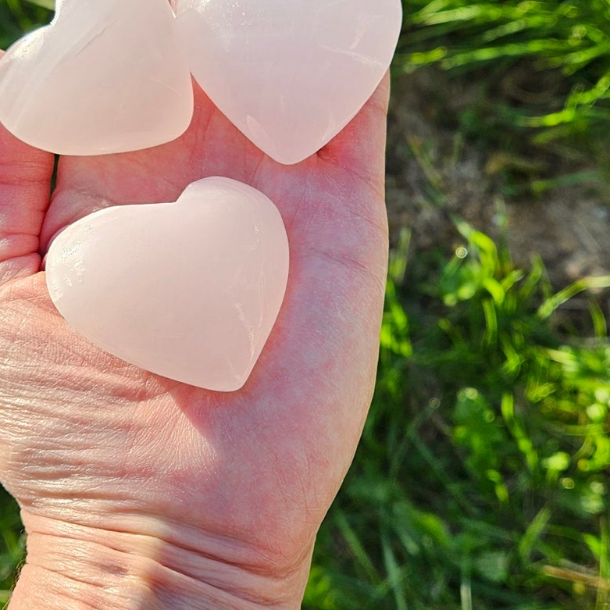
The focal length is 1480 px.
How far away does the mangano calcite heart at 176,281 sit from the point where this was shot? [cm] 33 centimeters
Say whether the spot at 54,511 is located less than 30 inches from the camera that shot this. yep
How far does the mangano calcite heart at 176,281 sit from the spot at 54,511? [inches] 2 inches
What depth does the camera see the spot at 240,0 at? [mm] 358 millimeters
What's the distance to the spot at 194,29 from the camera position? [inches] 14 inches
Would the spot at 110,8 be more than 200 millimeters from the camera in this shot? yep
